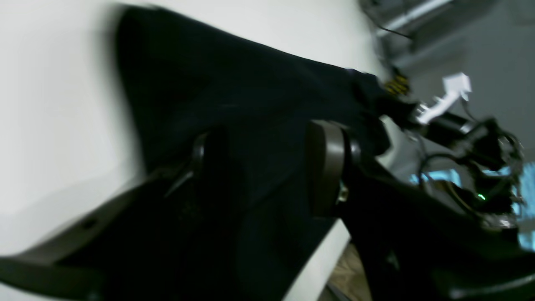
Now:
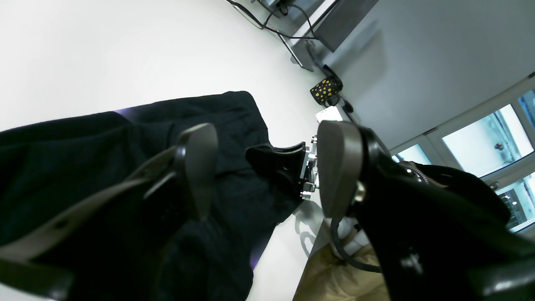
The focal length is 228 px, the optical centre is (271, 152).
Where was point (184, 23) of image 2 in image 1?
out of view
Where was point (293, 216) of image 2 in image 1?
hidden
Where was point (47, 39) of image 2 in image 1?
out of view
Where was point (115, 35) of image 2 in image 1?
out of view
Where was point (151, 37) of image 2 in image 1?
out of view
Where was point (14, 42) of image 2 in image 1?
out of view
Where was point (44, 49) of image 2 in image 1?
out of view
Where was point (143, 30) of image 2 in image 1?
out of view
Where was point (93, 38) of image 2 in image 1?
out of view
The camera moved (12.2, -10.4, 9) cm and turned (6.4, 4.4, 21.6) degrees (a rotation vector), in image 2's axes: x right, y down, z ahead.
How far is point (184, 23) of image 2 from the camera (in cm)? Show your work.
Same point in image 1: out of view, so can't triangulate
Depth ≈ 41.7 cm
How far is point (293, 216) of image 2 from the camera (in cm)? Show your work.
Same point in image 1: hidden, so can't triangulate
Depth ≈ 37.3 cm
